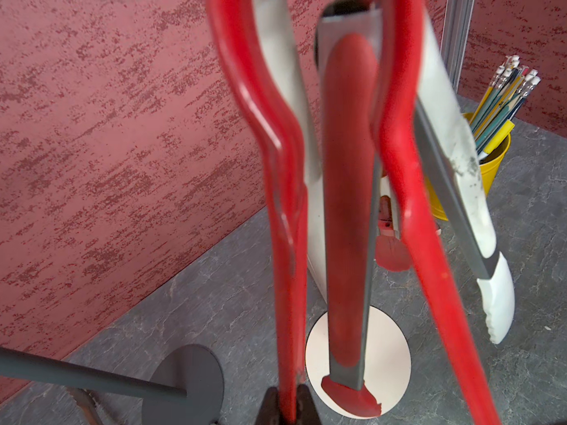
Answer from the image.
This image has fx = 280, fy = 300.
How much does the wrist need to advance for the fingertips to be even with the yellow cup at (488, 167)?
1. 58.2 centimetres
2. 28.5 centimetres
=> 2.
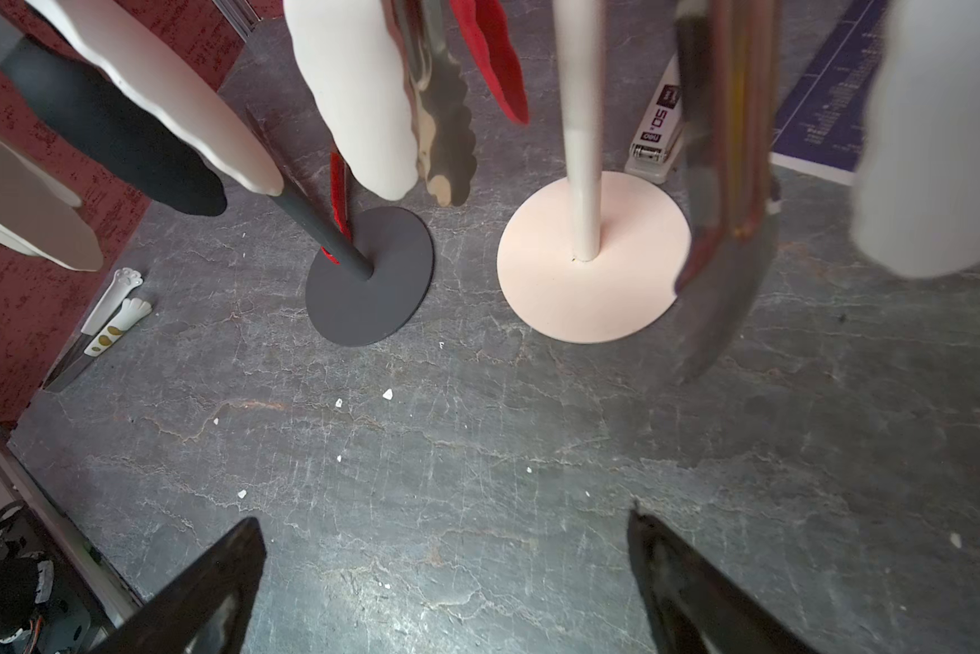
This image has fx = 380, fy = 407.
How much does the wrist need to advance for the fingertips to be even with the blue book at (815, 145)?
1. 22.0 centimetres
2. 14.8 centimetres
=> 1.
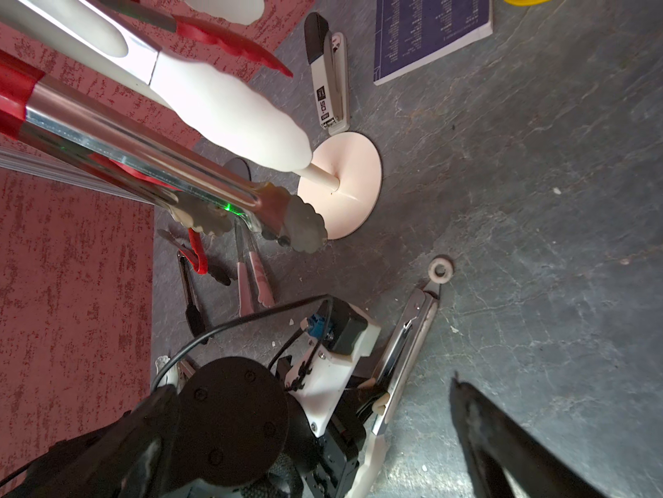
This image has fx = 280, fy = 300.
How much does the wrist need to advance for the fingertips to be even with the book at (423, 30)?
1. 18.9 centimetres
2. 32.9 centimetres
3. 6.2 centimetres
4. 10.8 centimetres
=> 2.
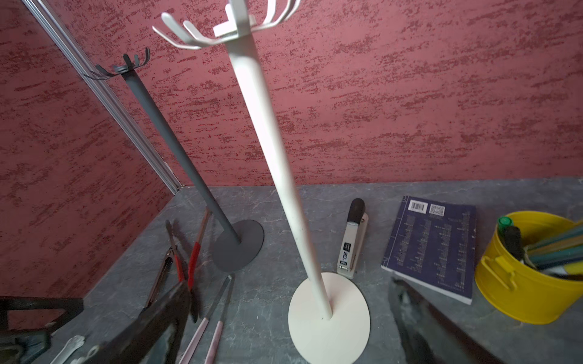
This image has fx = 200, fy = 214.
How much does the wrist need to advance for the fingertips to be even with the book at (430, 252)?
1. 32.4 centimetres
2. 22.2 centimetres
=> 2.
